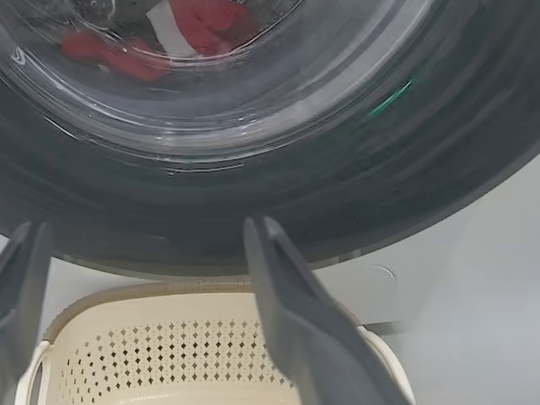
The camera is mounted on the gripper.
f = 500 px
Depth reading at the clothes at (200, 24)?
(A) 15.3 inches (B) 9.9 inches
Answer: A
If I'm looking through this camera, how far away is the spot at (266, 94)?
(A) 25.2 inches (B) 4.6 inches (C) 8.1 inches (D) 14.3 inches
Answer: D
depth from camera for the spot at (120, 120)
(A) 21.8 inches (B) 13.2 inches
Answer: B
camera to the spot at (86, 147) distance pls
(A) 12.5 inches (B) 3.0 inches (C) 6.1 inches
Answer: A
